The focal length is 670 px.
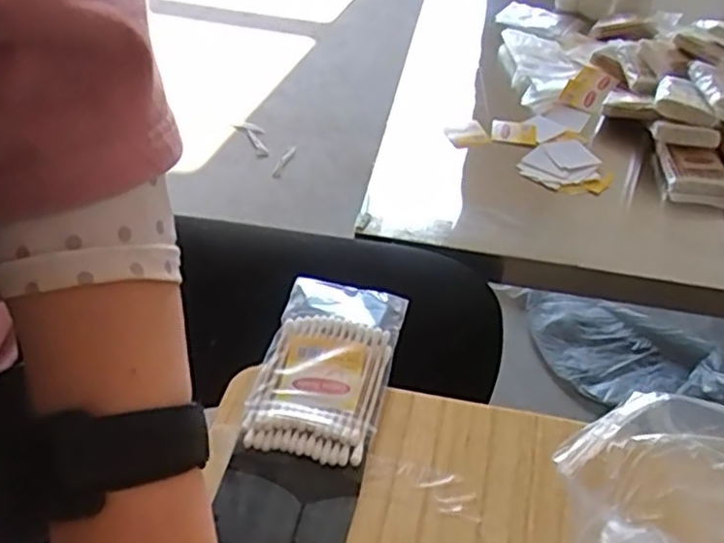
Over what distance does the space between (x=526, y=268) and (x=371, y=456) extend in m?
0.259

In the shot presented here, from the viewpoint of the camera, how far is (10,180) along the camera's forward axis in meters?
0.227

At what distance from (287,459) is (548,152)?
0.427 metres

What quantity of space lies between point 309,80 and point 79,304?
1.542 meters

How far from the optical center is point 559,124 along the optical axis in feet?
2.191

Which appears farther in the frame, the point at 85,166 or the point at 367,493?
the point at 367,493

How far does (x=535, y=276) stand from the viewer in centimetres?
53.1

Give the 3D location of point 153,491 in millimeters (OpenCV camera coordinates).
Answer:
(-71, 75, 232)

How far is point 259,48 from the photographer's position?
66.80 inches

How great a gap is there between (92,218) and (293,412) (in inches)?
5.58

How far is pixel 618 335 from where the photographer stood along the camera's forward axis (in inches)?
41.80

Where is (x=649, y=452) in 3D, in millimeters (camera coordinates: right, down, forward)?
(97, 61, 223)

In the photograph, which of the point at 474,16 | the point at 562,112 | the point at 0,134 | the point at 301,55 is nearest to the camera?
the point at 0,134

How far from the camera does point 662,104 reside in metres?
0.617

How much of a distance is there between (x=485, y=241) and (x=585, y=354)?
0.601 metres

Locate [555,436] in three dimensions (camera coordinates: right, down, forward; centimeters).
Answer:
(9.6, 8.2, 33.0)

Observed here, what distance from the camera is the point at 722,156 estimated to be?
0.590 metres

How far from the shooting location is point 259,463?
12.48 inches

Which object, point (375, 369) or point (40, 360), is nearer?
point (40, 360)

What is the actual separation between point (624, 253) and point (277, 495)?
0.353m

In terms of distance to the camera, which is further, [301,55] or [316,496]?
[301,55]

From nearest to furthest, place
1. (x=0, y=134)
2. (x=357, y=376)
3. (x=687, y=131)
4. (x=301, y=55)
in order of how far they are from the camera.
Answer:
(x=0, y=134) < (x=357, y=376) < (x=687, y=131) < (x=301, y=55)

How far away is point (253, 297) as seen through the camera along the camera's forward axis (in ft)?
1.648
